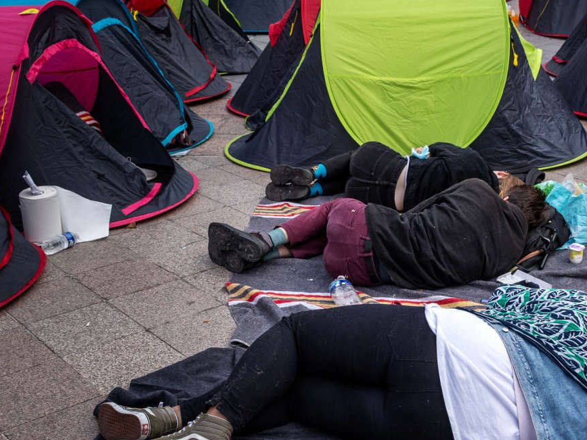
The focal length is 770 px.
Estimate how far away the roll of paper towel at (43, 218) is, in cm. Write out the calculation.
Opposite edges: (38, 187), (46, 241)
Real span ≈ 34.2 cm
Span in pixels = sqrt((46 - 38)^2 + (241 - 187)^2) = 55 px
Depth = focal length * real span / span in pixels = 770 * 34.2 / 55 = 478.8 cm
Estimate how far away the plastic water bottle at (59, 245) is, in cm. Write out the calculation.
Opposite edges: (42, 250), (75, 235)
Real span ≈ 22.7 cm
Span in pixels = sqrt((75 - 42)^2 + (250 - 235)^2) = 36 px
Depth = focal length * real span / span in pixels = 770 * 22.7 / 36 = 485.5 cm
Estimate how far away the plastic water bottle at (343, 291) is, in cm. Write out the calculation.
Opposite edges: (329, 292), (357, 292)
Real span ≈ 15.6 cm
Span in pixels = 357 - 329 = 28 px
Depth = focal length * real span / span in pixels = 770 * 15.6 / 28 = 429.0 cm
